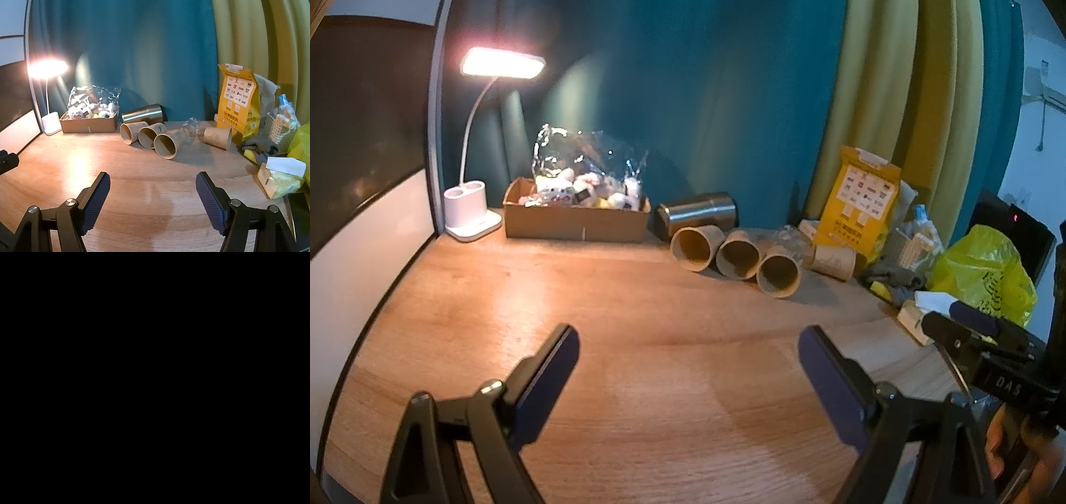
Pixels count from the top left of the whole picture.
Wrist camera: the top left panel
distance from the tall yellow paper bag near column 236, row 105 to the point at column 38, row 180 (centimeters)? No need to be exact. Straight line: 66 cm.
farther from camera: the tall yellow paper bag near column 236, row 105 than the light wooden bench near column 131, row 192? Yes
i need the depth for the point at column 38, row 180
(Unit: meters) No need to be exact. Roughly 0.30 m from the viewpoint.
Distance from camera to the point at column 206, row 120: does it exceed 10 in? Yes
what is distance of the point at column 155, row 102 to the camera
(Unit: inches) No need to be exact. Roughly 24 in from the viewpoint.
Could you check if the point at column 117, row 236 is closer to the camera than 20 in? Yes
